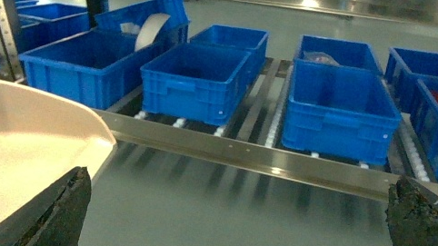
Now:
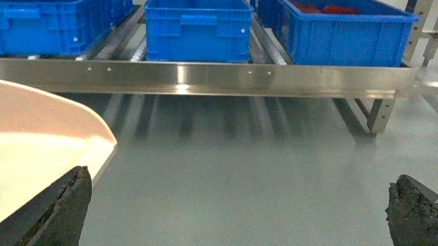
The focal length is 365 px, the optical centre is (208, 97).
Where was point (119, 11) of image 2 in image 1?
[255, 70]
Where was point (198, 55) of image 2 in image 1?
[334, 150]
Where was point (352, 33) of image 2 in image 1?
out of view
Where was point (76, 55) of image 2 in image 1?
[218, 126]
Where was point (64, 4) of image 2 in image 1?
[217, 83]
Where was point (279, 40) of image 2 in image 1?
[419, 136]
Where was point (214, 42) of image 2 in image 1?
[353, 143]
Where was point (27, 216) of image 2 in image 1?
on the gripper
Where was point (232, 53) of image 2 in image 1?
[370, 156]
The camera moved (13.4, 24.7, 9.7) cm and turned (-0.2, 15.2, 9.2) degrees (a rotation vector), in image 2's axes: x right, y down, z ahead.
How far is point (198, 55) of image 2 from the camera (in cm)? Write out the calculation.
In image 1: (334, 150)
Lens distortion: small
With the camera's turn undone = (334, 150) rotated by (0.2, -15.2, -9.2) degrees = (239, 134)
Disparity in y = 134 - 55 = 79 px
Pixels from centre = 134 - 97 = 37 px
Depth = (focal length * move down - pixels from centre * move ahead) / disparity = (365 * 24.7 - 37 * 9.7) / 79 = (9015.5 - 358.9) / 79 = 8656.6 / 79 = 109.6 cm
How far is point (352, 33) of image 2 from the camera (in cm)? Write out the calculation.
In image 1: out of view, so can't triangulate
Estimated depth: about 103.3 cm
